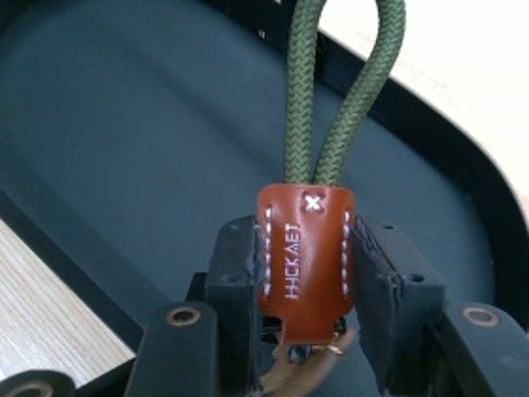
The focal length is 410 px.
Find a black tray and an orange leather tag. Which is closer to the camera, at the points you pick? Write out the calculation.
Black tray: at (102, 103), depth ≈ 21.5 cm
Orange leather tag: at (307, 212), depth ≈ 9.8 cm
Comparison: 9.8 < 21.5
Closer: orange leather tag
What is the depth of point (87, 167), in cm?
20.7
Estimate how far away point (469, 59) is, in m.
0.212
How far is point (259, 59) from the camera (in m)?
0.216
